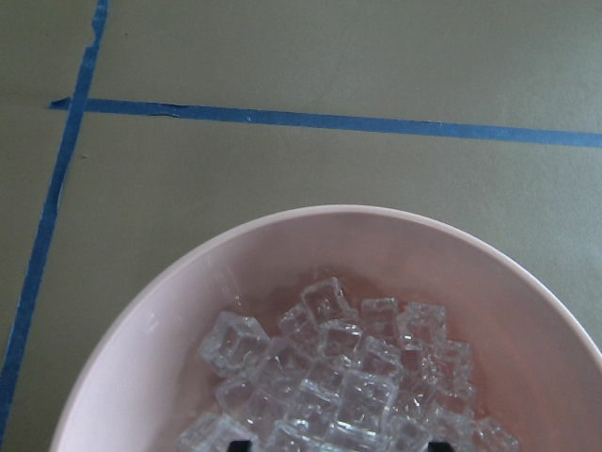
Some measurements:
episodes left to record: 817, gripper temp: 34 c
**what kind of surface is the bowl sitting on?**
it's on a plain grey-brown surface with strips of blue tape on it.

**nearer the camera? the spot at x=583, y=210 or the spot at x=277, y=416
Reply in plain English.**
That would be the spot at x=277, y=416.

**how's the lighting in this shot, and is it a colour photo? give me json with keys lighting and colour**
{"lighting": "dim", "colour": true}

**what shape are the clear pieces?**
they're roughly cube-shaped.

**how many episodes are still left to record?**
817 episodes

